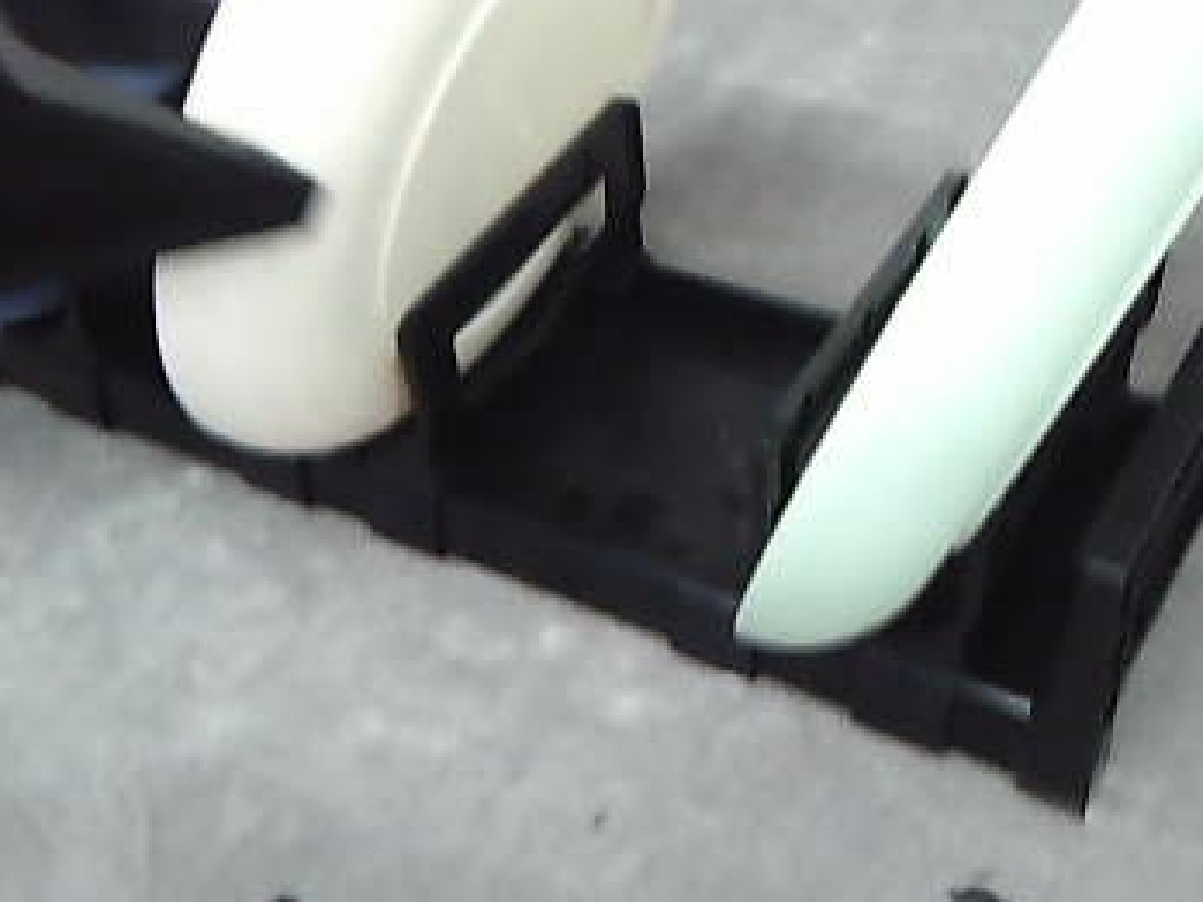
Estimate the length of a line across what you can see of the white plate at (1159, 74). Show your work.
Physical size ≈ 3.1 cm
Edges: (974, 180), (1138, 282)
Size in pixels = √((1138 − 974)² + (282 − 180)²) = 193 px
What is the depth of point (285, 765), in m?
0.380
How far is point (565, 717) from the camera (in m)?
0.380
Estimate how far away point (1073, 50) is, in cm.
22.9
